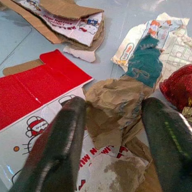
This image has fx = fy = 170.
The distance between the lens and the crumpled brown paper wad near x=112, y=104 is 100 mm.
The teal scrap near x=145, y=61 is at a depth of 112 mm.
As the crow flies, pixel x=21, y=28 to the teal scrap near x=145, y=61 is 152 mm.
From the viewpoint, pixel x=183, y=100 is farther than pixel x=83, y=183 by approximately 42 mm.
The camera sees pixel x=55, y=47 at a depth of 179 mm.
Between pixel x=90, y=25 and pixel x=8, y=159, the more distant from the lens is pixel x=90, y=25.
